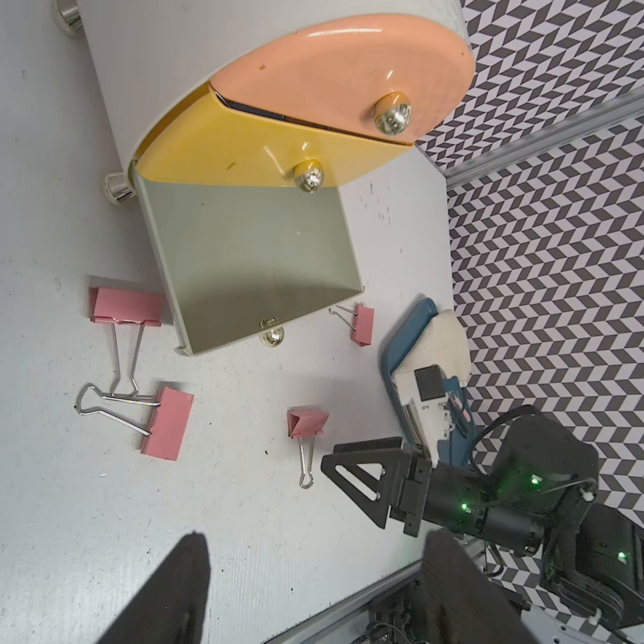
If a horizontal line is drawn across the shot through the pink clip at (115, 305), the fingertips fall below it.
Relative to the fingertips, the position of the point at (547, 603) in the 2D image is lower.
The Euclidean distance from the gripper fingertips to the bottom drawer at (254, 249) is 30.4 centimeters.
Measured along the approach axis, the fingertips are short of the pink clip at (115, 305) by 21.3 centimeters.
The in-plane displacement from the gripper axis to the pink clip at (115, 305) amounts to 14.0 centimeters left and 4.0 centimeters down.
